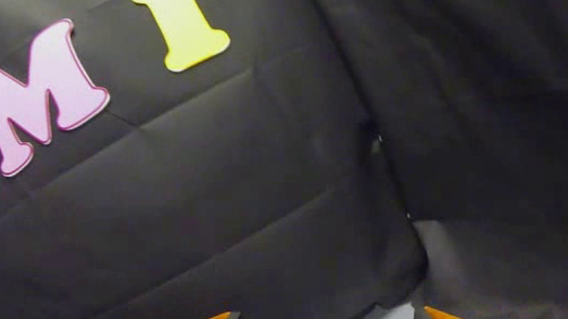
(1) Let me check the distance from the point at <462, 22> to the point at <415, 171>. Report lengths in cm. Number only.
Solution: 46.9
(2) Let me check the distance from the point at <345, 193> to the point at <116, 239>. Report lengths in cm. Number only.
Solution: 57.0
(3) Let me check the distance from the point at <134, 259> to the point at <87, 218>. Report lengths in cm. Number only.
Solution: 15.5
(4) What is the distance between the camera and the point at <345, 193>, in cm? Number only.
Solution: 86.8
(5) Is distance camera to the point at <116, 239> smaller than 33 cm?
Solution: No
